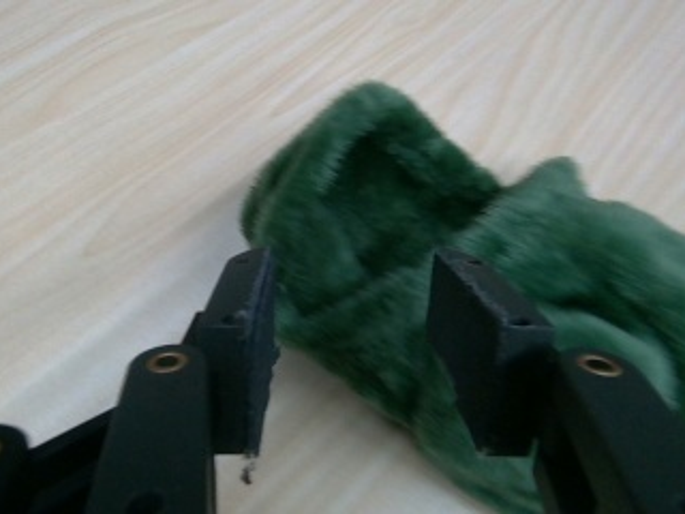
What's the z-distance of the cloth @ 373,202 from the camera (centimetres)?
Its depth is about 16.6 centimetres.
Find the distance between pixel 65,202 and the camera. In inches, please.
Pixel 65,202 sits about 7.0 inches away.
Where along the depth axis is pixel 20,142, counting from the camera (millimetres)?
It's about 187 millimetres away.
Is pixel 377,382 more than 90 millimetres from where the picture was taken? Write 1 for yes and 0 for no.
1
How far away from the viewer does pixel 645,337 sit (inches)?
About 4.9 inches from the camera.
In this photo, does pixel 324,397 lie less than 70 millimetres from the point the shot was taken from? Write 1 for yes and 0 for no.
0
